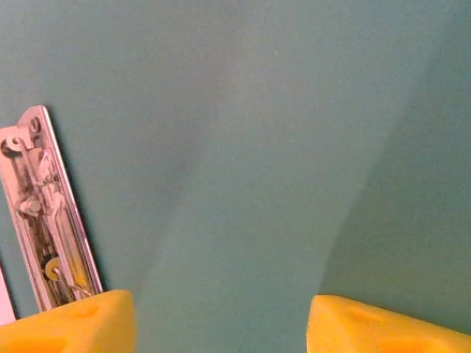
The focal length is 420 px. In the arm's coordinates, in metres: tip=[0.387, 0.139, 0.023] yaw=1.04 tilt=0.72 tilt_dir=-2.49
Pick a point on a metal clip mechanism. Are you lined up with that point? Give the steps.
Metal clip mechanism: at (61, 265)
Spot straight below the gripper: (255, 292)
Gap right in the image ≈ -0.080 m
Gap up in the image ≈ -0.016 m (measured in the arm's xy plane; from this camera angle, the point appears above the landing spot)
Image right, in the arm's axes = (cos(yaw), sin(yaw)) = (cos(1.04), sin(1.04)) = (0.506, 0.862)
Image up, in the arm's axes = (-sin(yaw), cos(yaw)) = (-0.862, 0.506)
Move = gap right × image right + gap up × image up = -0.080 × (0.506, 0.862) + (-0.016) × (-0.862, 0.506) = (-0.027, -0.077) m
Goal = tip + move = (0.387, 0.139) + (-0.027, -0.077) = (0.360, 0.062) m
Length of the move = √((-0.027)² + (-0.077)²) = 0.082 m
Lined up (within 0.02 m)? 0.082 ≥ 0.02, so no
